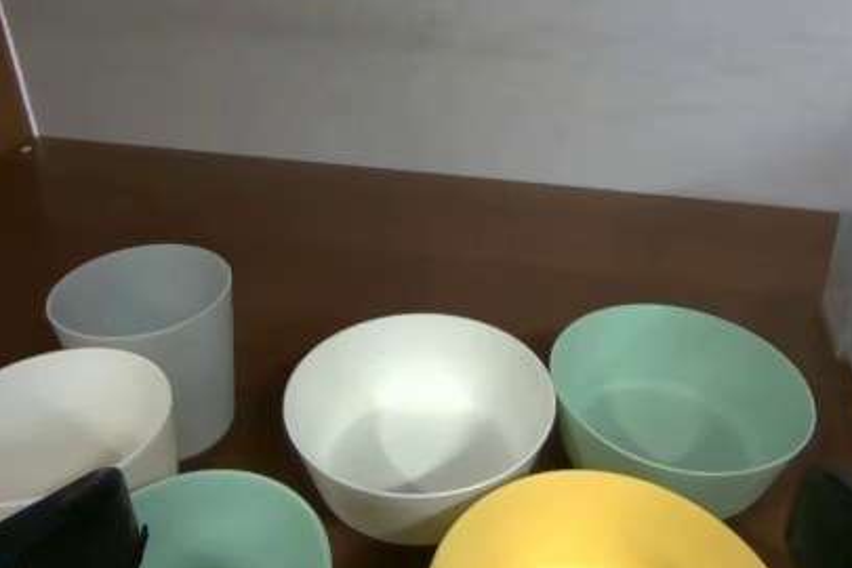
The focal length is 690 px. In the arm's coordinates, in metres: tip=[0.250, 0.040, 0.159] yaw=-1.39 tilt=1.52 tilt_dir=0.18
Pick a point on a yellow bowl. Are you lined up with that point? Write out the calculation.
Yellow bowl: at (606, 564)
Spot straight below the gripper: below the picture
Gap right in the picture ≈ 0.059 m
Gap up in the picture ≈ 0.107 m
Picture right, in the arm's axes = (cos(yaw), sin(yaw)) = (cos(-1.39), sin(-1.39)) = (0.180, -0.984)
Picture up, in the arm's axes = (-sin(yaw), cos(yaw)) = (0.984, 0.180)
Move = gap right * picture right + gap up * picture up = 0.059 * (0.180, -0.984) + 0.107 * (0.984, 0.180) = (0.116, -0.039) m
Target = tip + move = (0.250, 0.040) + (0.116, -0.039) = (0.366, 0.001) m
Length of the move = sqrt(0.116^2 + (-0.039)^2) = 0.122 m
Lined up (within 0.02 m)? 0.122 >= 0.02, so no
